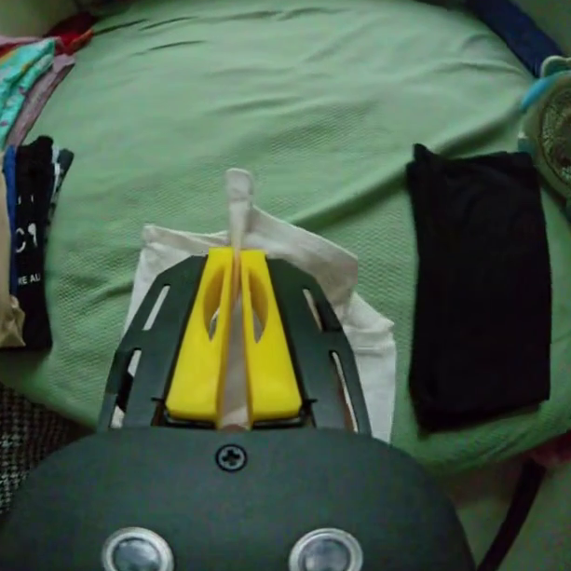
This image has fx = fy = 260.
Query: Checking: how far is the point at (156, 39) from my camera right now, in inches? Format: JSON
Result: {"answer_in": 19.1}
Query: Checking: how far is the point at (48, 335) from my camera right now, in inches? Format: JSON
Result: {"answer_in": 12.1}
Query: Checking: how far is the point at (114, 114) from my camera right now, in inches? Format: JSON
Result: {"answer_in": 15.9}
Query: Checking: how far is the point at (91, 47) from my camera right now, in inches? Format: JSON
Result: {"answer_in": 19.9}
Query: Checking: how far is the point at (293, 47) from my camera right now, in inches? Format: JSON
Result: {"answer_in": 18.1}
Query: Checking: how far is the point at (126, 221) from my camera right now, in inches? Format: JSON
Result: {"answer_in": 13.5}
